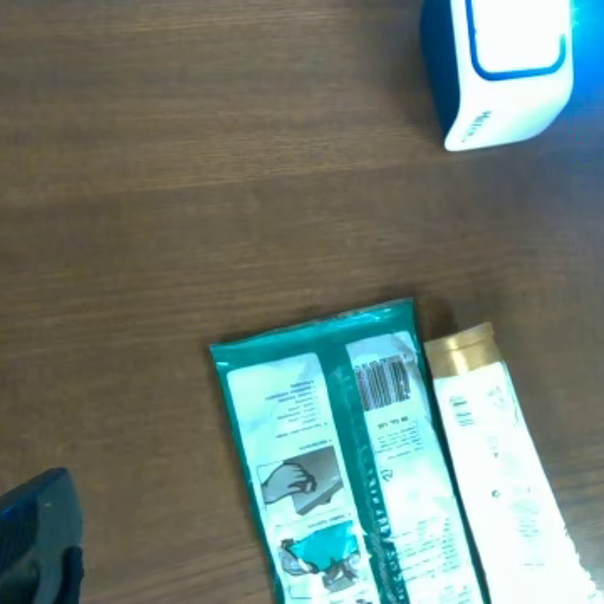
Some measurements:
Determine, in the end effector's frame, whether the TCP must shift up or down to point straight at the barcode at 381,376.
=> down
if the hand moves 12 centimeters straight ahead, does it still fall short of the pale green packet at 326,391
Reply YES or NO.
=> YES
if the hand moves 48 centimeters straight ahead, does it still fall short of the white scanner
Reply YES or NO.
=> NO
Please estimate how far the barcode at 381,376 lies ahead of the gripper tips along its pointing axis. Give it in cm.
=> 24.2 centimeters
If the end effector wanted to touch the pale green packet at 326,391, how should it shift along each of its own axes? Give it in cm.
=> 1.8 centimeters left, 14.0 centimeters down and 22.8 centimeters forward
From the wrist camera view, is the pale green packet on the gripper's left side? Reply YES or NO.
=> YES
